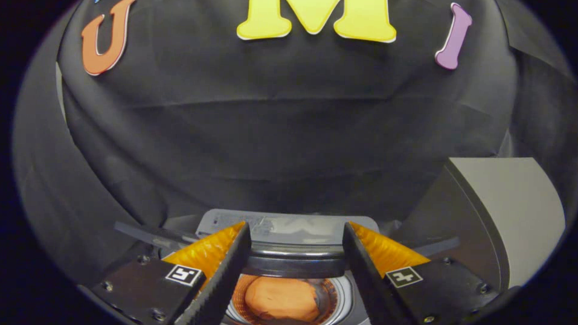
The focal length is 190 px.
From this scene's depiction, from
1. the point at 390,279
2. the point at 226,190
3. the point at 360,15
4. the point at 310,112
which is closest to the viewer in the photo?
the point at 390,279

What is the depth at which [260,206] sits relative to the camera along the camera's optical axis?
522 mm

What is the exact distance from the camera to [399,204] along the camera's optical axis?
1.695ft

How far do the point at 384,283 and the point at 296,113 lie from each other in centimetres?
34.0

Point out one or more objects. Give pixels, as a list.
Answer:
- lid (290, 228)
- orange garment (281, 299)

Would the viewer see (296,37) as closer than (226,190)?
Yes

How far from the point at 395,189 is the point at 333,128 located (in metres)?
0.29

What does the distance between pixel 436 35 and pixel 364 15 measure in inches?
6.93

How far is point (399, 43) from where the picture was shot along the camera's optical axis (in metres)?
0.25

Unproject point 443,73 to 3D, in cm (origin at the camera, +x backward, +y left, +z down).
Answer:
(-27.9, -34.0, -22.1)

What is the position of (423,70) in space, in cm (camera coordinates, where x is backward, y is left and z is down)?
(-28.3, -27.5, -21.2)

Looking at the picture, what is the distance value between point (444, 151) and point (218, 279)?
58.6cm

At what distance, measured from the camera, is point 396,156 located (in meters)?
0.43

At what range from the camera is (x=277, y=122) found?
0.37 meters

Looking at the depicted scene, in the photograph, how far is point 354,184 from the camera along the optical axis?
479mm

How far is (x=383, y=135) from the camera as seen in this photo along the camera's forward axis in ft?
1.29

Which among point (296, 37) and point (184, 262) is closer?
point (184, 262)

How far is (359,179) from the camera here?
0.47 m
